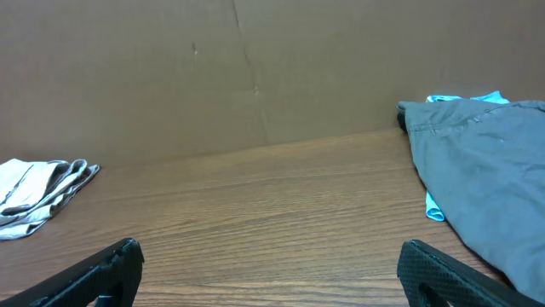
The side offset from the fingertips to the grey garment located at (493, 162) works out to 277 millimeters right.
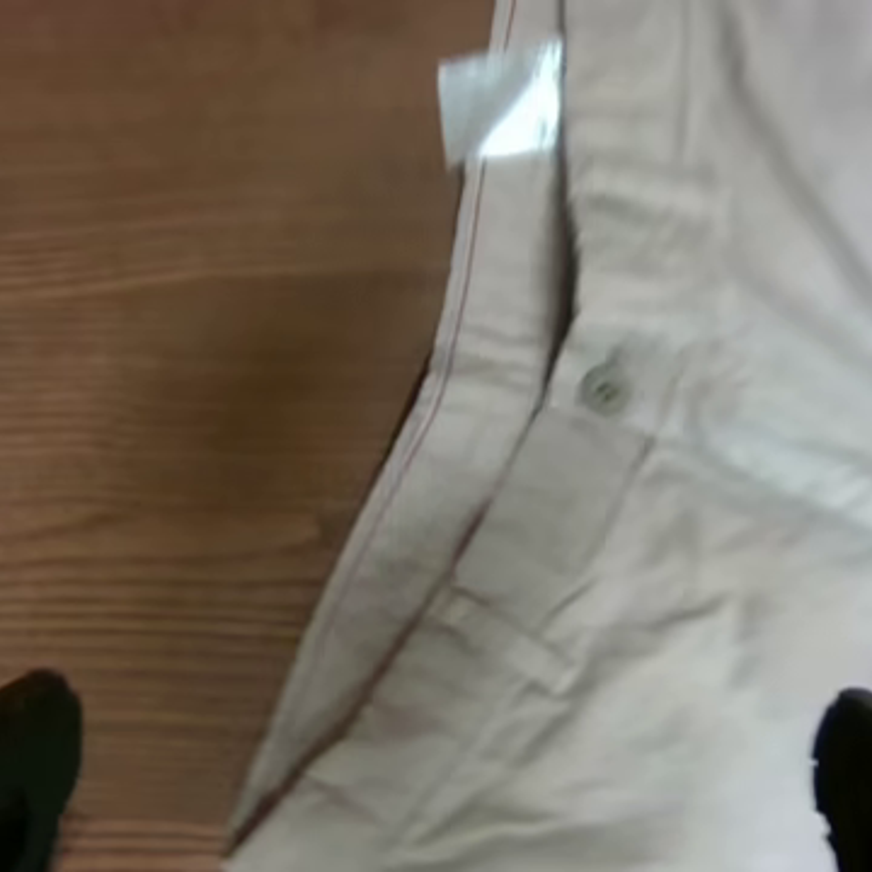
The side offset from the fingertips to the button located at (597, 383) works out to 52 millimeters right.
